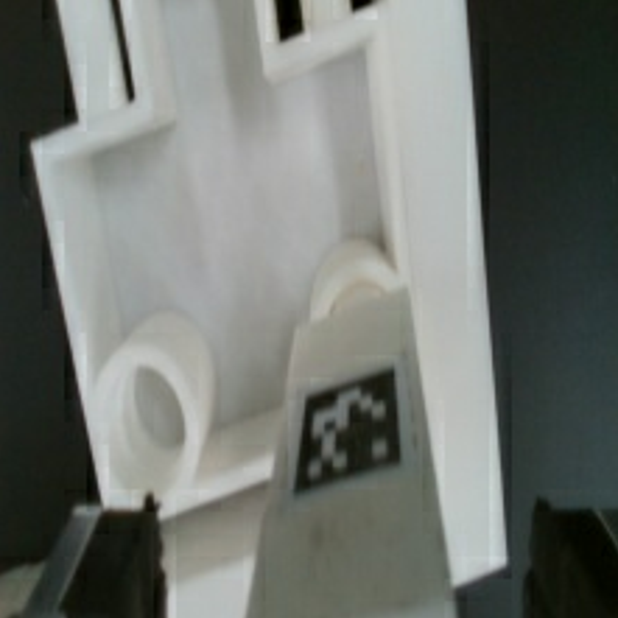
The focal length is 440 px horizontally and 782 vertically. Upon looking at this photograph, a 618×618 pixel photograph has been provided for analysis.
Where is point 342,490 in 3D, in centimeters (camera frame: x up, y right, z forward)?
(-1.9, 0.6, 8.1)

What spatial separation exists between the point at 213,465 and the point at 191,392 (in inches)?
0.74

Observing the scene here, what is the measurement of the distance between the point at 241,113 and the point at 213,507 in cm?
7.6

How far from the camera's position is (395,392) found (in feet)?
0.30

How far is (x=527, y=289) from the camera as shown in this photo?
0.16 m

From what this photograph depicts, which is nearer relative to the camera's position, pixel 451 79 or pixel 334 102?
pixel 451 79

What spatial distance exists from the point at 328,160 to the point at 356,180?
0.01m

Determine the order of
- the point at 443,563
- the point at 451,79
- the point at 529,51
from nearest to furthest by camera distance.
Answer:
the point at 443,563, the point at 451,79, the point at 529,51

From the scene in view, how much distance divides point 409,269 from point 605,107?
82mm

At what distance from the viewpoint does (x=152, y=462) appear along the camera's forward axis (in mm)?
161

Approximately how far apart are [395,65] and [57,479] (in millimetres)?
149

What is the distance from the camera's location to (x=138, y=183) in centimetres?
15.5

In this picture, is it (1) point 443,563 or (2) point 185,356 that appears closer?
(1) point 443,563

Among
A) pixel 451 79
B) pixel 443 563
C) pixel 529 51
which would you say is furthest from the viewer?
pixel 529 51

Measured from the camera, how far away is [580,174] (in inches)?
6.07

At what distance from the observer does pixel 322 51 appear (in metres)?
0.13

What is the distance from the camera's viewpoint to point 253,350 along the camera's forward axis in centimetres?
16.3

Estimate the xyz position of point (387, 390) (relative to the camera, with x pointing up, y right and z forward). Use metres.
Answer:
(-0.010, 0.017, 0.094)

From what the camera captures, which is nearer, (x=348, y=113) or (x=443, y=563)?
(x=443, y=563)

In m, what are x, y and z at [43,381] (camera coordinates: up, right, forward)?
(-0.015, -0.098, 0.165)

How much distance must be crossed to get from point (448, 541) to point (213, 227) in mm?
99

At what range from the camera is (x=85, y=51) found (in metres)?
0.14

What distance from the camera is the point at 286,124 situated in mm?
152
